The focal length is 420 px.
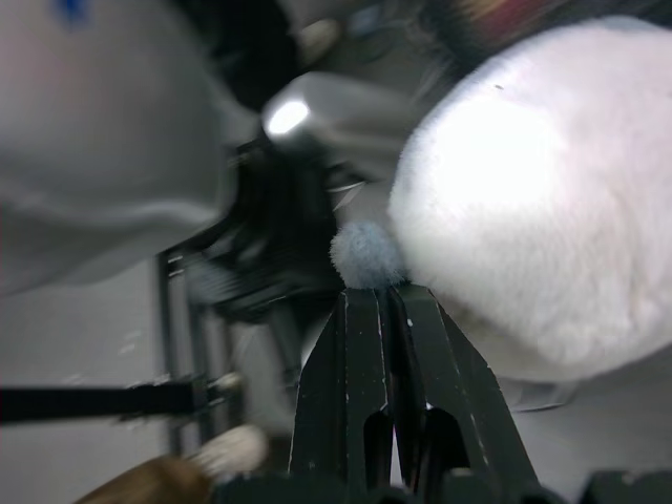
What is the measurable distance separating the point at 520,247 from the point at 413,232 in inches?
0.90

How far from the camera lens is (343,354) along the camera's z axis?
70mm

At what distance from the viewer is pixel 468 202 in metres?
0.091

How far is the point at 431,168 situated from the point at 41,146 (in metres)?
0.162

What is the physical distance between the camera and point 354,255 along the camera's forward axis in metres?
0.097

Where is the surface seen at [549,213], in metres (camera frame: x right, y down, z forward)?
(0.045, -0.008, 0.085)

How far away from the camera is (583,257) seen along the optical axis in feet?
0.277

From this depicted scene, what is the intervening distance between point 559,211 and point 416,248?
0.099ft

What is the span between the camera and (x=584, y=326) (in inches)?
3.42

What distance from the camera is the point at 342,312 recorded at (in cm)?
8.0

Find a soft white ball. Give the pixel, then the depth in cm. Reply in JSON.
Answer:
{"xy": [546, 201], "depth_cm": 8.5}

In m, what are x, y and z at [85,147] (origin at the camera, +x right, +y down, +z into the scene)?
(-0.109, -0.046, 0.180)

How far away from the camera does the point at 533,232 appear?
8.5 centimetres

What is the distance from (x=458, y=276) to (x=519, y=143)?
3.4 centimetres

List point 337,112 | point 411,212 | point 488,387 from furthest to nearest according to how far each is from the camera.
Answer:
point 337,112 > point 411,212 > point 488,387

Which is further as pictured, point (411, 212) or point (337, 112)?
point (337, 112)

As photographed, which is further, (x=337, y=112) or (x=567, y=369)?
(x=337, y=112)

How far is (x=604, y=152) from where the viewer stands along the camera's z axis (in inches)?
3.39
